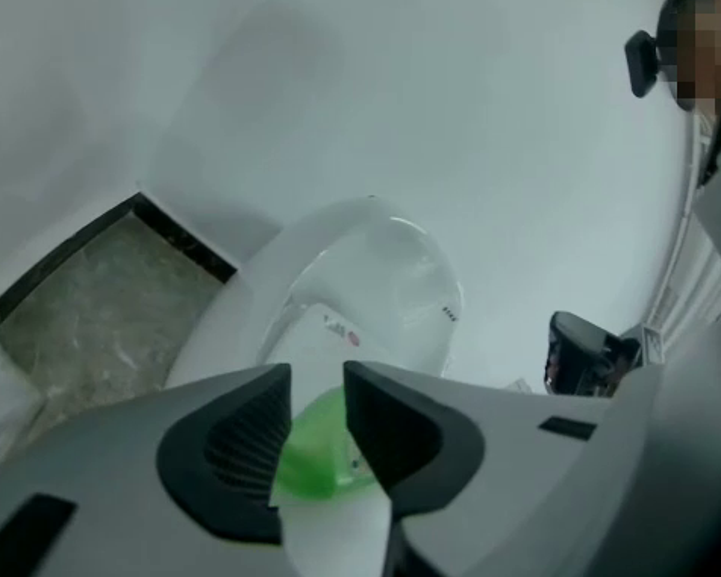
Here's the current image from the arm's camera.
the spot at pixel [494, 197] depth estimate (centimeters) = 71.7
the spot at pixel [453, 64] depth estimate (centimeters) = 42.0
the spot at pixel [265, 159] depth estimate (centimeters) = 50.3
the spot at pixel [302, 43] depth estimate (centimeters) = 33.7
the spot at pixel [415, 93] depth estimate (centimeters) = 46.6
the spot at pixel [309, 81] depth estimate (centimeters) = 40.4
